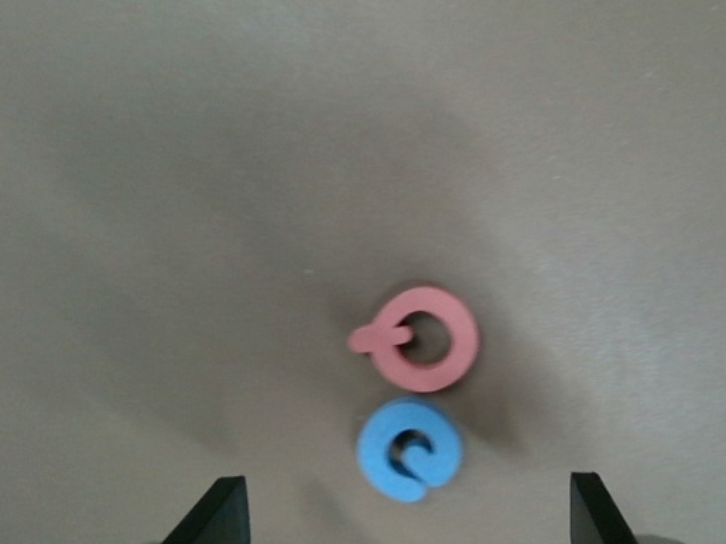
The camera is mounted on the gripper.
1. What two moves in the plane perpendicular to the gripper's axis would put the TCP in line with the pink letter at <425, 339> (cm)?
To line the gripper up with the pink letter at <425, 339> in its own frame, it should move 0.5 centimetres to the right and 4.1 centimetres up.
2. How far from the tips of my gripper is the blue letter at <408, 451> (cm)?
The blue letter at <408, 451> lies roughly 1.1 centimetres from the fingertips.
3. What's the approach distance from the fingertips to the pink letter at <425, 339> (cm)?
Depth-wise, along the approach, the pink letter at <425, 339> lies in front of the fingers by 1.6 centimetres.
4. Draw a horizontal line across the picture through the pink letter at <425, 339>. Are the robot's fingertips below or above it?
The robot's fingertips appear below the pink letter at <425, 339> in the picture.
